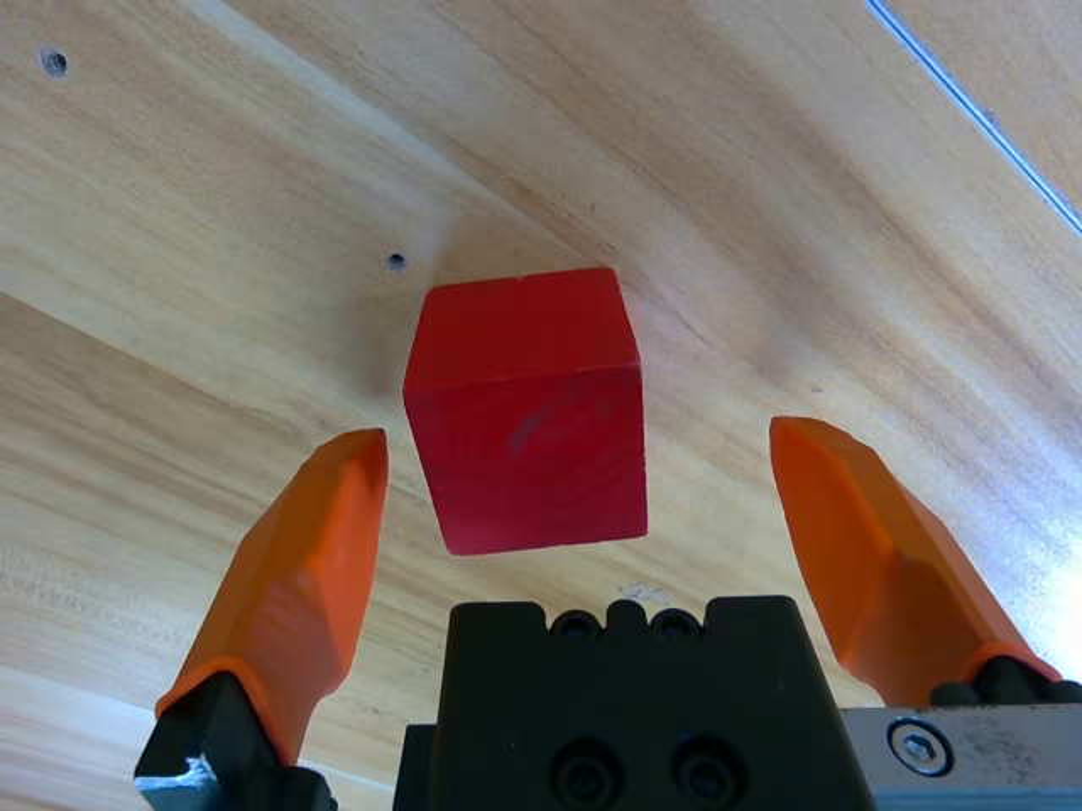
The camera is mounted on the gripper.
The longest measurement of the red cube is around 6 cm.
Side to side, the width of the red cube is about 4 cm.
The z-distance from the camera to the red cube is 11 cm.
